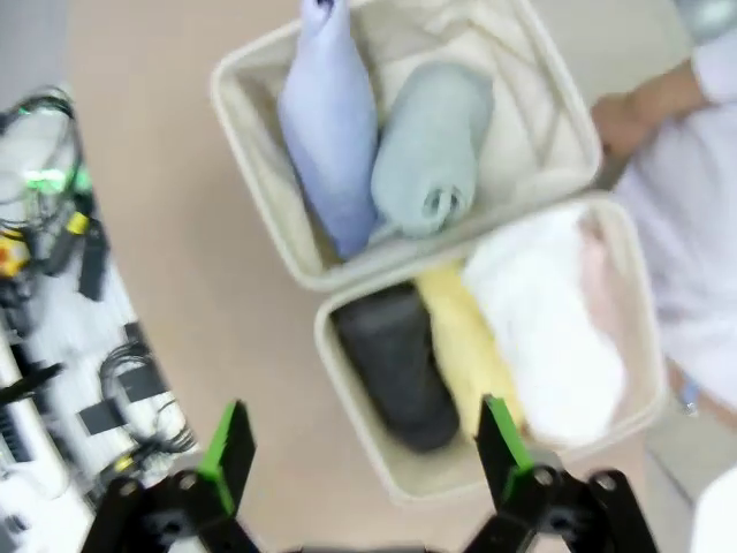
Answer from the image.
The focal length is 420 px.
Of the white rolled towel near (553, 334) and the dark grey rolled towel near (397, 363), which sits deeper in the scene?

The dark grey rolled towel

Of the spot at (265, 343) and the yellow rolled towel near (466, 358), which sits deeper in the scene?

The spot at (265, 343)

how far away is the spot at (449, 269) from the camera in this shot
Round it. Spell it out.

Thirty-seven centimetres

depth of the spot at (319, 173)
Round it. Spell it out.

Thirty-seven centimetres

If you measured from the camera, would the spot at (382, 181) or the spot at (494, 78) be closer?

The spot at (382, 181)

